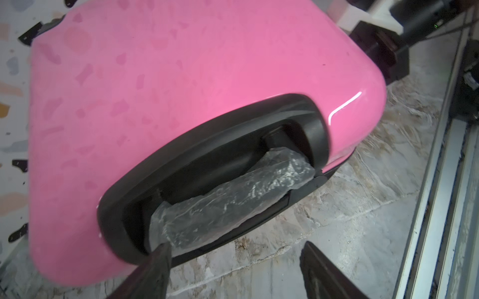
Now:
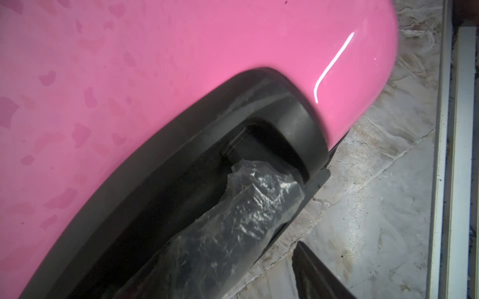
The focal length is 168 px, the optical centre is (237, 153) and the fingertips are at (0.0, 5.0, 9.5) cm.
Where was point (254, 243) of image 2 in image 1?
[279, 193]
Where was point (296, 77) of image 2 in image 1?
[320, 105]
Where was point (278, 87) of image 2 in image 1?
[309, 106]
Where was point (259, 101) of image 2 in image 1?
[296, 111]
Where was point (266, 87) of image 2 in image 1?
[302, 104]
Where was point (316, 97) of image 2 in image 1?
[329, 121]
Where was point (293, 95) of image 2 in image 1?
[316, 113]
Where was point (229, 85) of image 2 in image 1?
[280, 97]
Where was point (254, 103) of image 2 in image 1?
[293, 111]
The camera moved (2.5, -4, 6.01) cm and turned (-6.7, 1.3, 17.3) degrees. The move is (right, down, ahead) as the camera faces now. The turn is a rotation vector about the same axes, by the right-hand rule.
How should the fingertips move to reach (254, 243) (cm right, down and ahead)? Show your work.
Match in image 1: (279, 193)
Lens distortion: small
With the camera's turn undone = (279, 193) rotated by (6.7, -1.3, -17.3) degrees = (281, 160)
Shift in y = 160 - 243 = -83 px
Pixels from centre = 160 - 153 = 7 px
Depth = (focal length * move down - pixels from centre * move ahead) / shift = (168 * (-4) - 7 * 6.01) / (-83) = (-672 - 42.07) / (-83) = -714.07 / (-83) = 8.6 cm
Right of the camera ~ 0.9 cm
Down from the camera ~ 4.4 cm
Offset = (right, down, depth) - fingertips = (0.9, 4.4, 8.6) - (0.0, 5.0, 9.5) = (0.9, -0.6, -0.9) cm
Is that point where the fingertips would close? maybe
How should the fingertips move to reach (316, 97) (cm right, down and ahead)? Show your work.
Match in image 1: (329, 121)
Lens distortion: small
With the camera's turn undone = (329, 121) rotated by (6.7, -1.3, -17.3) degrees = (311, 74)
Shift in y = 74 - 97 = -23 px
Pixels from centre = 74 - 153 = -79 px
Depth = (focal length * move down - pixels from centre * move ahead) / shift = (168 * (-4) - (-79) * 6.01) / (-23) = (-672 - (-474.79)) / (-23) = -197.21 / (-23) = 8.6 cm
Right of the camera ~ 4.0 cm
Down from the camera ~ -2.7 cm
Offset = (right, down, depth) - fingertips = (4.0, -2.7, 8.6) - (0.0, 5.0, 9.5) = (4.0, -7.7, -0.9) cm
Is that point where the fingertips would close? no
